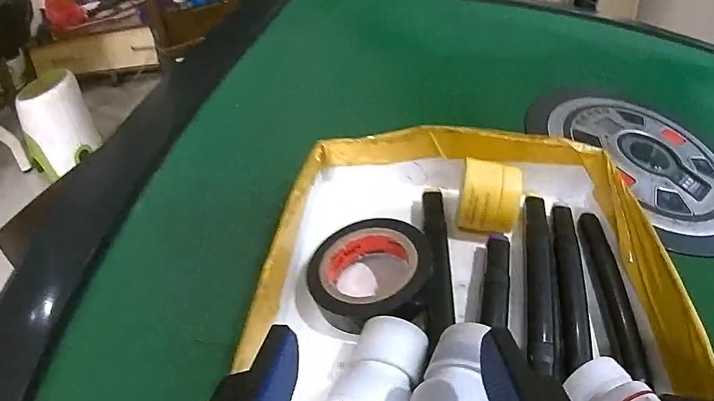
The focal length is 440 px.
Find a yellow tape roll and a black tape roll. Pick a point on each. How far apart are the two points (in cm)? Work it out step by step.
Yellow tape roll: pixel (489, 193), depth ≈ 23.2 cm
Black tape roll: pixel (372, 270), depth ≈ 21.7 cm
Gap across the image ≈ 7.3 cm
Depth gap = 23.2 - 21.7 = 1.5 cm
Straight-line distance = sqrt(gap across the image^2 + depth gap^2) = sqrt(7.3^2 + 1.5^2) = 7.5 cm
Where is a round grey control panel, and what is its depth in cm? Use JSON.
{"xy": [647, 169], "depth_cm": 32.4}
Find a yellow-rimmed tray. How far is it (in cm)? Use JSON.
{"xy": [661, 257], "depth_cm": 19.2}
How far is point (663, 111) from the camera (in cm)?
40.7
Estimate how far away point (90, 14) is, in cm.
180.8
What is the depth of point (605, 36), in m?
0.57
